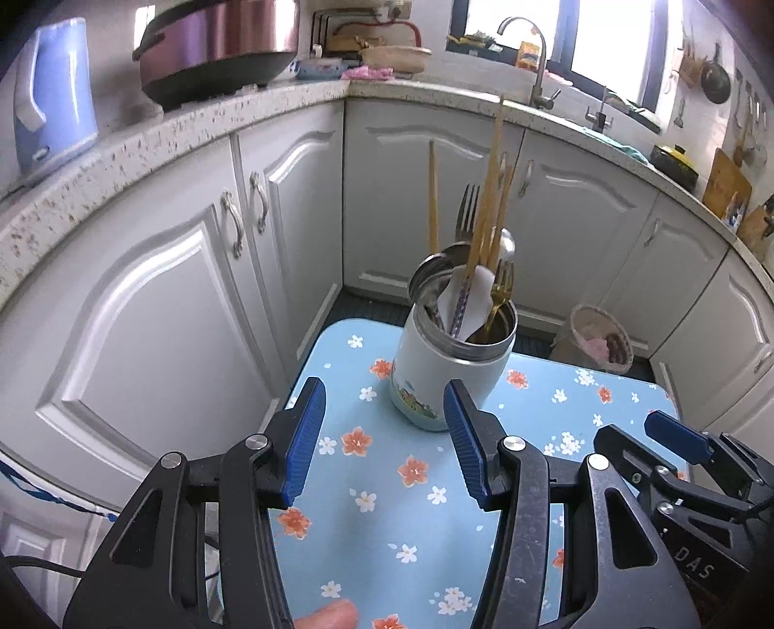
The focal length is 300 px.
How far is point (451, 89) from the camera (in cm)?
56.6
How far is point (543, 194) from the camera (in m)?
0.666
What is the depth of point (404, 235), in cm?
88.0
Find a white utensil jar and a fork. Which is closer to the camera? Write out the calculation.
White utensil jar: at (431, 359), depth ≈ 22.2 cm
Fork: at (463, 228), depth ≈ 25.6 cm
Compare the depths: 22.2 < 25.6
Answer: white utensil jar
